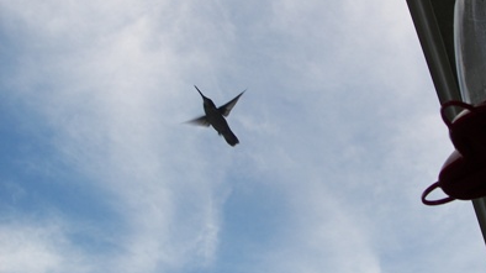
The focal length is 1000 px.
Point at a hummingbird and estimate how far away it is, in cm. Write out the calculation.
Pixel: (217, 117)
Edges: (194, 85), (237, 143)
Size in the image = √((237 − 194)² + (143 − 85)²) = 72 px
Actual size ≈ 8.5 cm
Depth = focal length × actual size ÷ size in the image = 1000 × 8.5 ÷ 72 = 118.1 cm
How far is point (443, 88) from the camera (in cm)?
48.2
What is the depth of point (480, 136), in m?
0.374
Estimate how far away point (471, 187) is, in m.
0.382
